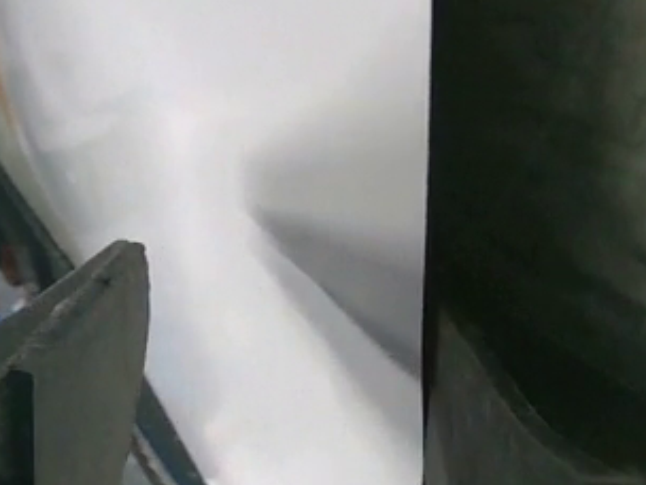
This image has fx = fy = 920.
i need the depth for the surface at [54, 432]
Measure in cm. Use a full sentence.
The depth of the surface at [54, 432] is 9.6 cm.
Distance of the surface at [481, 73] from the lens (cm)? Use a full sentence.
Measured from the camera, the surface at [481, 73] is 11.9 cm away.
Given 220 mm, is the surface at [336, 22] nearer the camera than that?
yes
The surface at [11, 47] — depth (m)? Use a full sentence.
The distance from the camera to the surface at [11, 47] is 0.345 m.
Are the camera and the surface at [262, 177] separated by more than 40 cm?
no
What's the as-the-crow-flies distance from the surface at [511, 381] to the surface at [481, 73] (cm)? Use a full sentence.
A string stretched from the surface at [511, 381] to the surface at [481, 73] would measure 4.5 cm.
